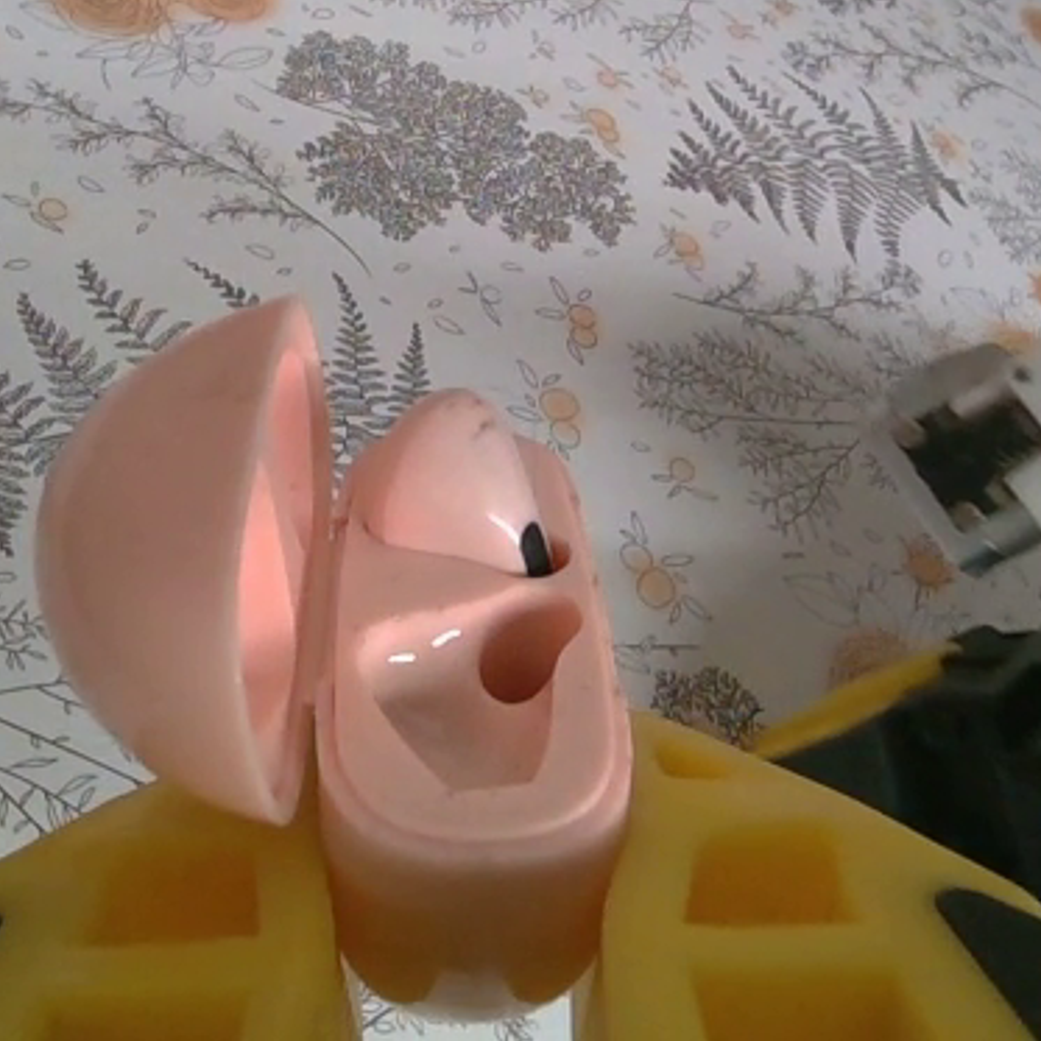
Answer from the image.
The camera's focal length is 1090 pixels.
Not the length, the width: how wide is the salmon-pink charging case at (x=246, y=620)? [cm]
4.5 cm
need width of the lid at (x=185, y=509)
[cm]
1.9 cm
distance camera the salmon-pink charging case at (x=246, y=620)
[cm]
6.1 cm
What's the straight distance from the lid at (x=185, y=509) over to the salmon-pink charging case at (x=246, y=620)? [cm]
0.8 cm
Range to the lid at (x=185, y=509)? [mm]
64 mm
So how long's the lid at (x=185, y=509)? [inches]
1.3 in
